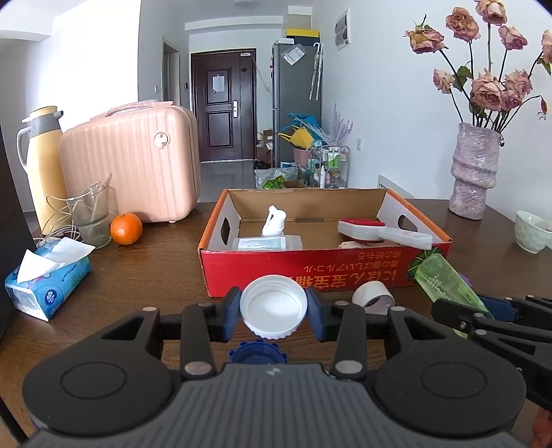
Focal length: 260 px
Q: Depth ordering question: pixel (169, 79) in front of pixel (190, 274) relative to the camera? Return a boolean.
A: false
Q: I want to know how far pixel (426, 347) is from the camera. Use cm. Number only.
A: 6.1
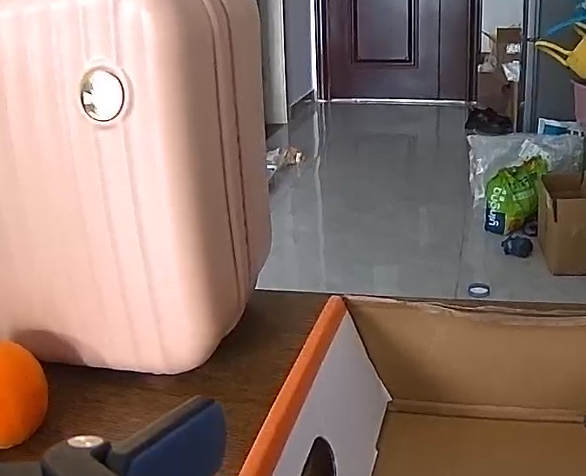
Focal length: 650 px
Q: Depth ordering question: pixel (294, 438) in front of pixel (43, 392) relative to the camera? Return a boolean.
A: true
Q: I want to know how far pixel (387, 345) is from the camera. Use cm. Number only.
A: 33.2
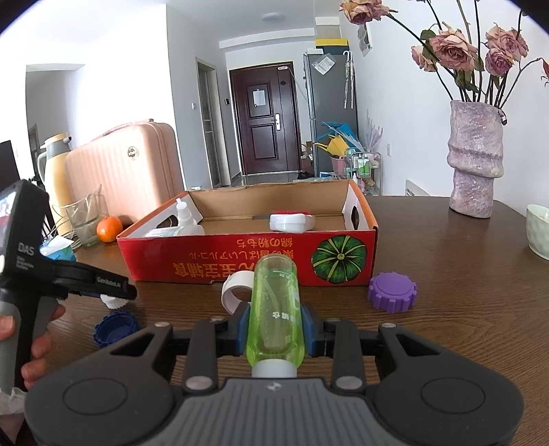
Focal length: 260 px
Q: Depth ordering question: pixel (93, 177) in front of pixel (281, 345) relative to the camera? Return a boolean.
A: false
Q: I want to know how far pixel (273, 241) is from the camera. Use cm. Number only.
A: 26.3
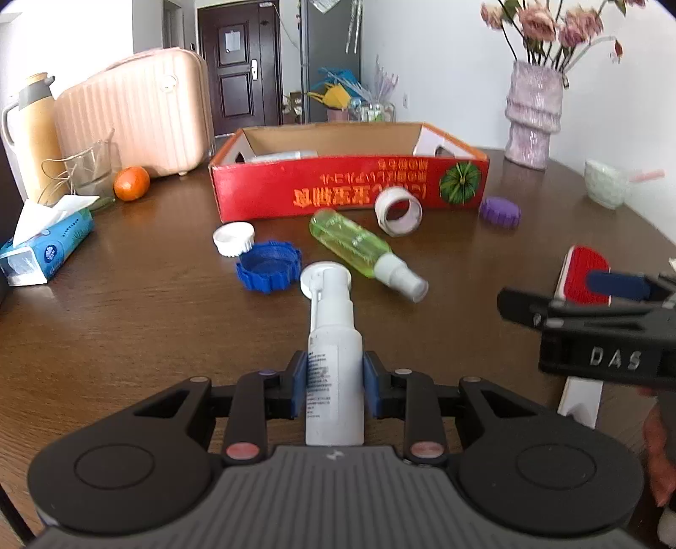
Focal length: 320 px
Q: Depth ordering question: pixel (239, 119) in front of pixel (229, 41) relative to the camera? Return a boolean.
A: false
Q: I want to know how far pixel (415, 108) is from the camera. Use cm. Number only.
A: 159.7
